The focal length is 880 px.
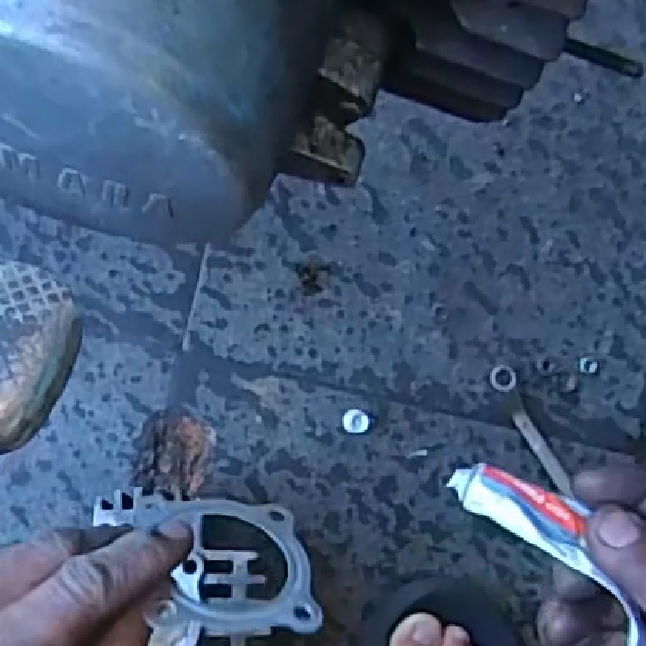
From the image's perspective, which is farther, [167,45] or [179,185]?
[179,185]

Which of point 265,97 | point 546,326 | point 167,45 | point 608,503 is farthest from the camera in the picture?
point 546,326

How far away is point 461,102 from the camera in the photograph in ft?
0.993

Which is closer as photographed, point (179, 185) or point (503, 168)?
point (179, 185)

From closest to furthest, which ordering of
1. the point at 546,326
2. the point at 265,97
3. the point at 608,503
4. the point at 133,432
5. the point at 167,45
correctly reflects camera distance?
1. the point at 167,45
2. the point at 265,97
3. the point at 608,503
4. the point at 133,432
5. the point at 546,326

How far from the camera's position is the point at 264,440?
0.516m

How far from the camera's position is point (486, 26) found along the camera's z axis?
0.881ft

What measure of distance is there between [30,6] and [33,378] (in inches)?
3.51

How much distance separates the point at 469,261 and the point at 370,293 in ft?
0.213

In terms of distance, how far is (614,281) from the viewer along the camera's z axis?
56.3cm

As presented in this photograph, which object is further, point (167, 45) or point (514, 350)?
point (514, 350)

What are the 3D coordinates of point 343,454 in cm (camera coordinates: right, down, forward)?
(1.2, 7.9, 52.4)

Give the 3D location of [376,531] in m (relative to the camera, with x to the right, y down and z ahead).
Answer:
(0.033, 0.126, 0.527)

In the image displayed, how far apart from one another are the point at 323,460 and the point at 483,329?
127 millimetres

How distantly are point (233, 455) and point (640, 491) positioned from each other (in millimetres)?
253

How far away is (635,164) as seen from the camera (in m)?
0.573

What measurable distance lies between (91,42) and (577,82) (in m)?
0.431

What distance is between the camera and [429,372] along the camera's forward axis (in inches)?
21.16

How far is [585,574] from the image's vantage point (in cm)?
31.5

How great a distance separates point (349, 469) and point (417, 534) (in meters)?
0.059

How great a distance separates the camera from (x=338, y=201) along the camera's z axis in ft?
1.759

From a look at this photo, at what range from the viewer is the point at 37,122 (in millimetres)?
225

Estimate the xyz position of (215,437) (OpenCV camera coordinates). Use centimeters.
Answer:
(-6.3, 6.7, 51.1)
